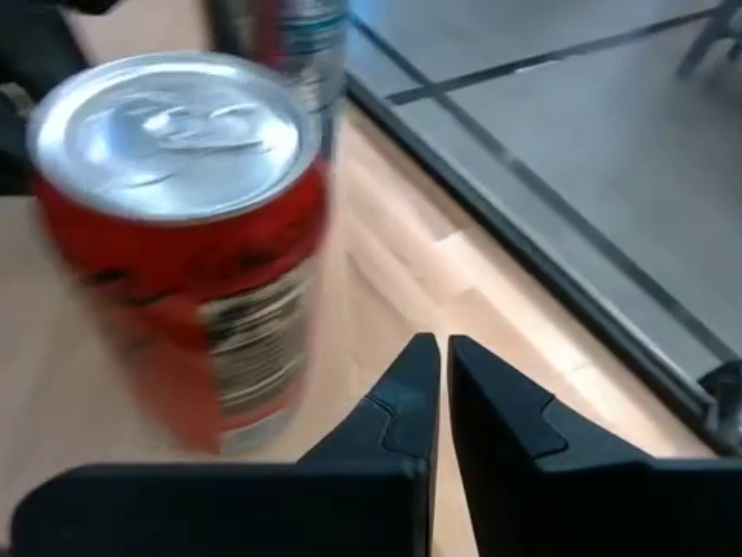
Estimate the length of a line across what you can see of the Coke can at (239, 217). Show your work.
True size ≈ 5.2 cm
Edge pixels: (91, 300), (323, 171)
Apparent size = √((323 − 91)² + (300 − 171)²) = 265 px
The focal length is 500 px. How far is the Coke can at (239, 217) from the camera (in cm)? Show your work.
Depth = focal length × true size ÷ apparent size = 500 × 5.2 ÷ 265 = 9.8 cm
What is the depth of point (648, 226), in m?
1.863
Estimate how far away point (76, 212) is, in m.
0.086
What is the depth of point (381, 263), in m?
0.437
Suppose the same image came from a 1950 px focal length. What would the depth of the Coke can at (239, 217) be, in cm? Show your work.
Depth = focal length × true size ÷ apparent size = 1950 × 5.2 ÷ 265 = 38.3 cm
